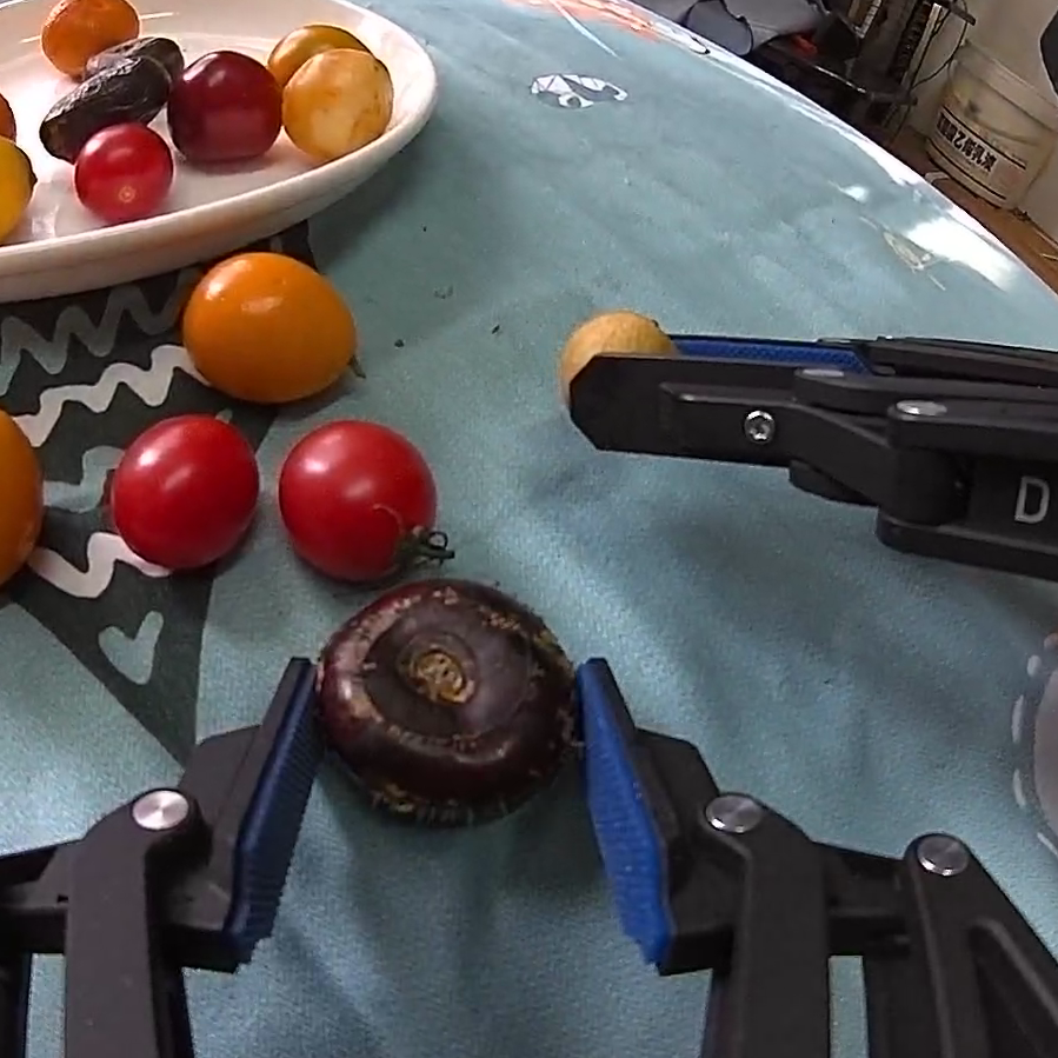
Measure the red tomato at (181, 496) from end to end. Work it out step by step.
Actual span ≈ 3.0 cm
Opposite edges: (149, 562), (220, 420)
Apparent span = √((220 − 149)² + (562 − 420)²) = 159 px
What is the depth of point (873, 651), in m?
0.147
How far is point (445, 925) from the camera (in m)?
0.104
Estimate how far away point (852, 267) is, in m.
0.247
